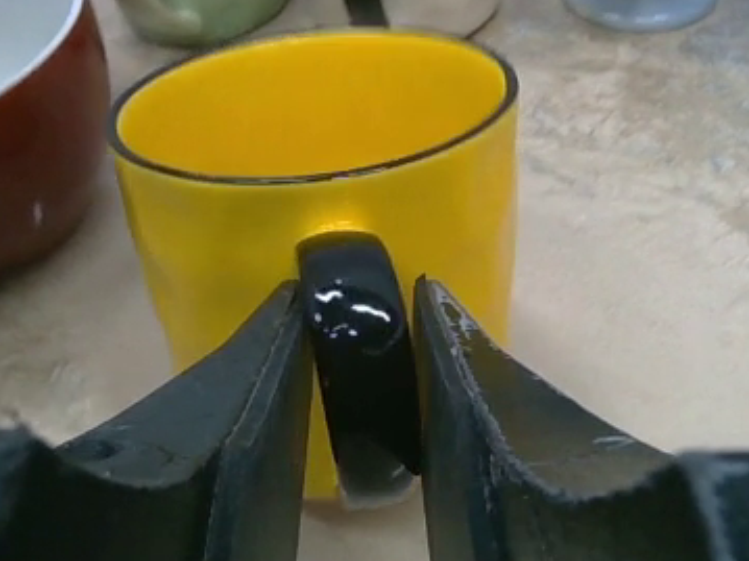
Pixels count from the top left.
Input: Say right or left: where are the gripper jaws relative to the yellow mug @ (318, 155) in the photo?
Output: right
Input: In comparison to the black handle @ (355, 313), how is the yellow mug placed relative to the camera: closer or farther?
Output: farther
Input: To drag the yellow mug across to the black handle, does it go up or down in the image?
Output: down
